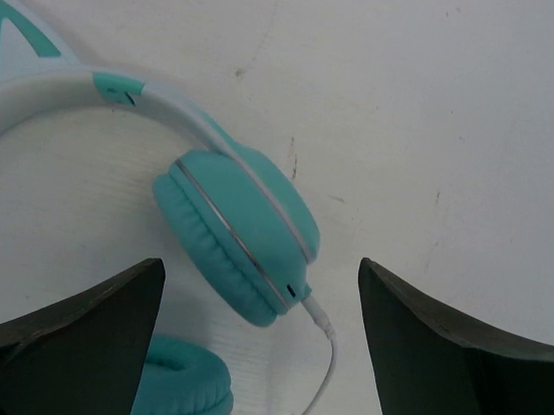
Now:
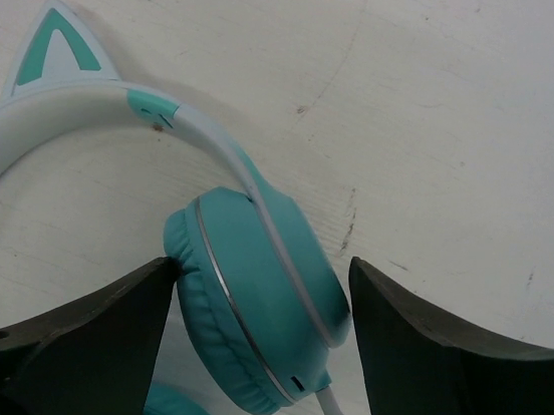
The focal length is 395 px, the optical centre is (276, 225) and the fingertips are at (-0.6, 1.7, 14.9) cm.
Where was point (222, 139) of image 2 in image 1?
[189, 108]
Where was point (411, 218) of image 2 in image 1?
[342, 157]
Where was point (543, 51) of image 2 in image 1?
[429, 8]
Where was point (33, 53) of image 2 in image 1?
out of view
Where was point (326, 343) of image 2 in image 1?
[306, 261]
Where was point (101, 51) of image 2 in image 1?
[58, 37]
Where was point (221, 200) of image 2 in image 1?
[203, 161]
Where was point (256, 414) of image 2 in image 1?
[260, 325]
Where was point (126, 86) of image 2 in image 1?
[90, 69]
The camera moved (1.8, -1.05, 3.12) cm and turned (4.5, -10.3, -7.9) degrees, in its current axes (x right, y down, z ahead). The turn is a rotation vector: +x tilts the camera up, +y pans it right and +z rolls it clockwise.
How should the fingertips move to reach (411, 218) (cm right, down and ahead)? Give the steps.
Same point in image 1: (342, 157)
Lens distortion: small
With the camera's turn undone = (342, 157) rotated by (-4.5, 10.3, 7.9) degrees = (424, 201)
Disparity in y = 201 − 218 = -17 px
Pixels from centre = 201 − 225 = -24 px
Depth = (focal length × move down − pixels from centre × move ahead) ÷ disparity = (395 × (-1.05) − (-24) × 3.12) ÷ (-17) = (-414.75 − (-74.88)) ÷ (-17) = -339.87 ÷ (-17) = 20.0 cm
Right of the camera = (x − centre x) × depth ÷ focal length = (411 − 276) × 20.0 ÷ 395 = 6.8 cm
Down from the camera = (y − centre y) × depth ÷ focal length = (218 − 225) × 20.0 ÷ 395 = -0.4 cm
Offset = (right, down, depth) − fingertips = (6.8, -0.4, 20.0) − (-0.6, 1.7, 14.9) = (7.4, -2.1, 5.1) cm
Between the fingers? no
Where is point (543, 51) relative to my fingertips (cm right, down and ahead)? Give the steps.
Same point in image 1: (429, 8)
Lens distortion: small
With the camera's turn undone = (429, 8) rotated by (-4.5, 10.3, 7.9) degrees = (539, 57)
Disparity in y = 57 − 51 = 6 px, too small to triangulate
Depth ≈ 21.5 cm
Right of the camera ≈ 14.8 cm
Down from the camera ≈ -9.6 cm
Offset = (right, down, depth) − fingertips = (14.8, -9.6, 21.5) − (-0.6, 1.7, 14.9) = (15.4, -11.3, 6.6) cm
Between the fingers? no
